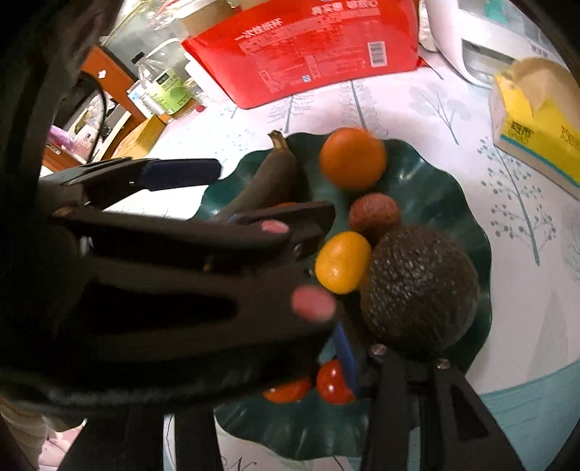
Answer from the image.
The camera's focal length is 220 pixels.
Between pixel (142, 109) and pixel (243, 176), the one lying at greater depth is pixel (142, 109).
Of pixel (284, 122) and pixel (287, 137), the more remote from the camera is pixel (284, 122).
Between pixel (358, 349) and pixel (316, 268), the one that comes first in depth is pixel (358, 349).
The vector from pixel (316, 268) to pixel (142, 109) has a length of 60.1 centimetres.
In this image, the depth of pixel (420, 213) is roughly 12.6 centimetres.
